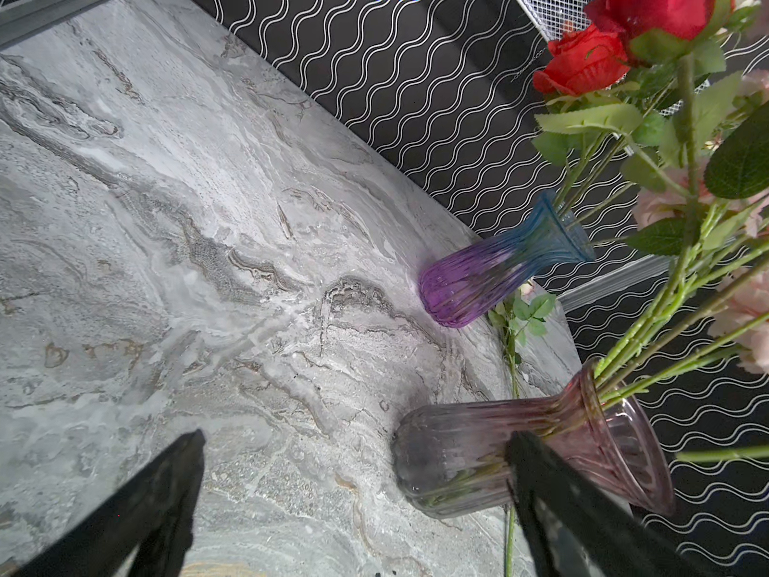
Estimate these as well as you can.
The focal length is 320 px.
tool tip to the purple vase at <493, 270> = 401 mm
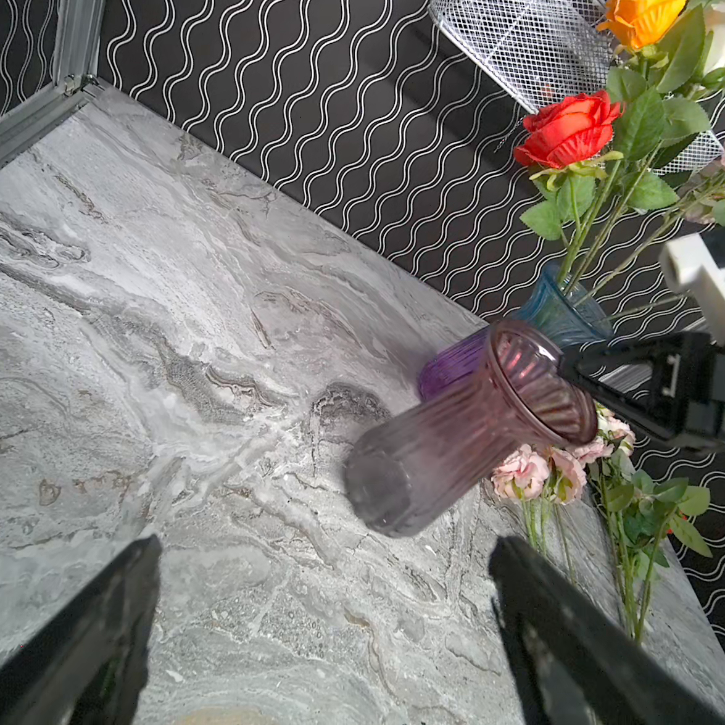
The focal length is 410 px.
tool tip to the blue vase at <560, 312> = 421 mm
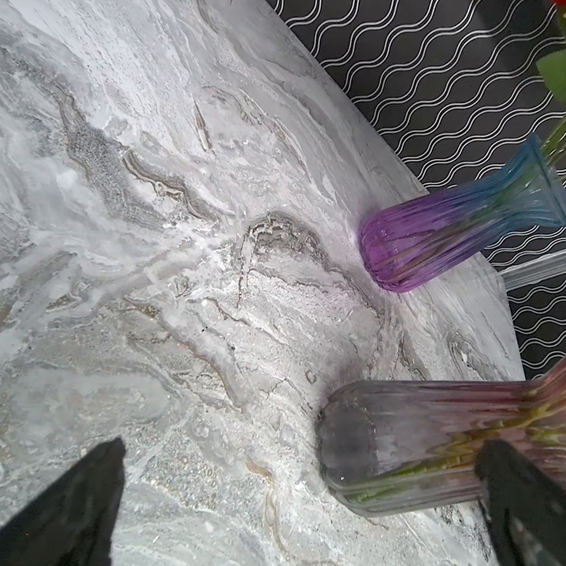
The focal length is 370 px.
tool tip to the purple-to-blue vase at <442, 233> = 386 mm
